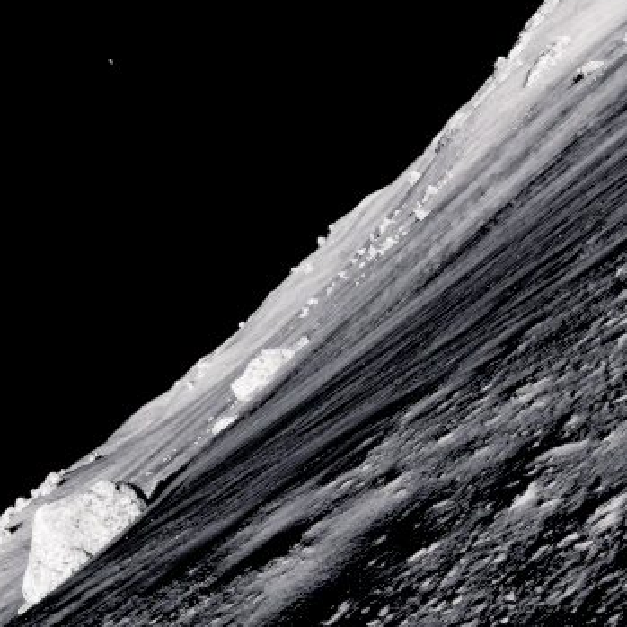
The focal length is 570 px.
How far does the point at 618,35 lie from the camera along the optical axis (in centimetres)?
8273

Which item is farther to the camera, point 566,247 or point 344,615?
point 566,247

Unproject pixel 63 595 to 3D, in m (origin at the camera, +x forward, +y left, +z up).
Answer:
(6.43, 3.04, -3.44)

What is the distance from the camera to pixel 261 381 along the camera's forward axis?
5132 cm

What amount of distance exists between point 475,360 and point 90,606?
12.7ft

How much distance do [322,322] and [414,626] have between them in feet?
206

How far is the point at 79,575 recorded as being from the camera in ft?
24.7

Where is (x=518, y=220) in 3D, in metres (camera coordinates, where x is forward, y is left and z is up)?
(20.99, -6.96, 3.07)

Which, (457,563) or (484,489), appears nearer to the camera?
(457,563)

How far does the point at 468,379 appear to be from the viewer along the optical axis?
3.73m

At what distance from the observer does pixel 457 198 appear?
6508 centimetres

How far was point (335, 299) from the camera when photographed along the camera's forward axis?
3063 inches

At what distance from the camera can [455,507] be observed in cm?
207

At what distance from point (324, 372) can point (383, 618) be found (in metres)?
18.9

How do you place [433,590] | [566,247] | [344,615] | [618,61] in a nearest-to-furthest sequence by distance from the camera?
1. [433,590]
2. [344,615]
3. [566,247]
4. [618,61]

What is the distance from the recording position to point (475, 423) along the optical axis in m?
2.84

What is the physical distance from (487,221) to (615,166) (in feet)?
56.7

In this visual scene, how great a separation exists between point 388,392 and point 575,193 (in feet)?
36.3

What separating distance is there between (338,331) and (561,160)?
56.3ft

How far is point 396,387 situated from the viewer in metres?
5.92

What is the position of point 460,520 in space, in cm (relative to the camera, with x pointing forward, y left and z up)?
(195, -50, -72)

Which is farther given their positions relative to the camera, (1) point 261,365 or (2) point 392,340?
(1) point 261,365

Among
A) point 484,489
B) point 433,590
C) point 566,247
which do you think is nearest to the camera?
point 433,590
